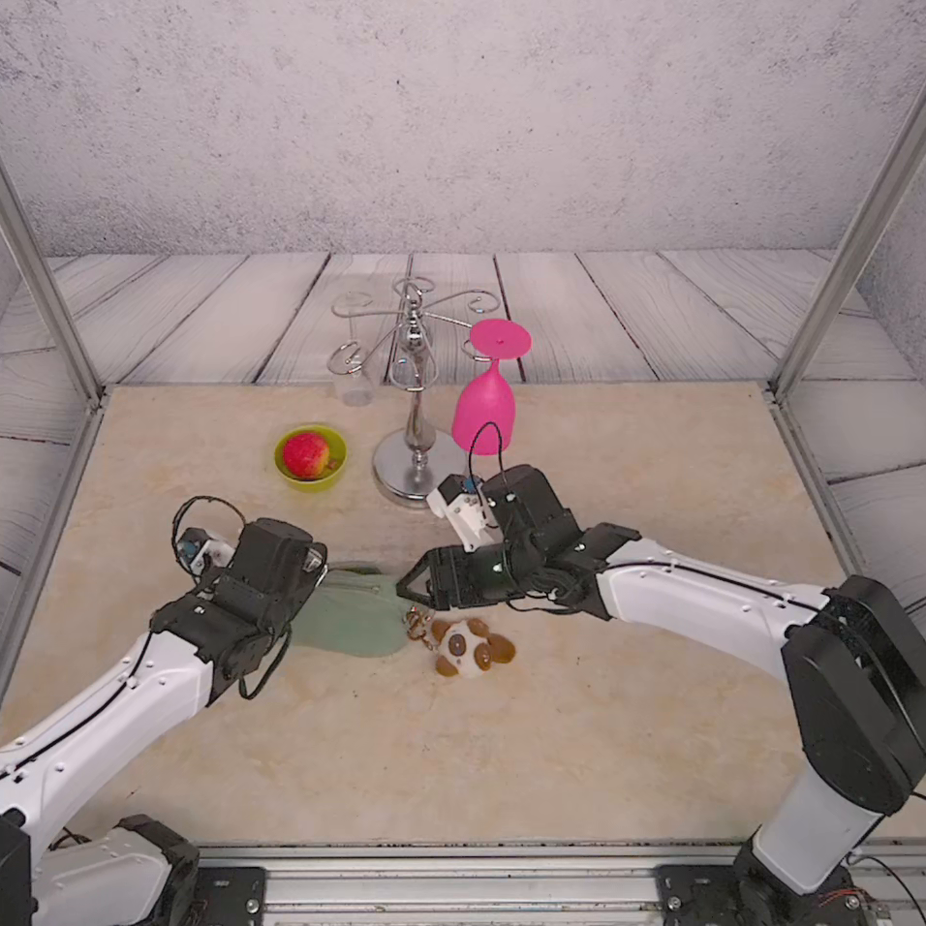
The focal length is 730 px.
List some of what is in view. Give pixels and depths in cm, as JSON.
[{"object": "red apple", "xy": [304, 453], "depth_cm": 106.8}, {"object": "aluminium mounting rail", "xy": [497, 917], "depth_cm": 74.8}, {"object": "green bowl", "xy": [337, 448], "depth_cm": 109.9}, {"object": "clear hanging glass", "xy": [355, 381], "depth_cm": 106.3}]
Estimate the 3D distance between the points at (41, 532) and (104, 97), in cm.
62.5
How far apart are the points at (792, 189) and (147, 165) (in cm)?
87.4
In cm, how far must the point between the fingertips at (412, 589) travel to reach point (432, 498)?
11.3
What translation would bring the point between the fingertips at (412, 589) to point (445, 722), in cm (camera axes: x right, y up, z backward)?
4.0, -16.3, -1.9
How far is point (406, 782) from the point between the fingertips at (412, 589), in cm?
21.6
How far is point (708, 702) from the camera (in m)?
0.887
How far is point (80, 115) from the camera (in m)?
0.925
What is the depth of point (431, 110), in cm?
92.8
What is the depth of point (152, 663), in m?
0.553
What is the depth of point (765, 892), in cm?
64.6
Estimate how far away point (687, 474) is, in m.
1.122
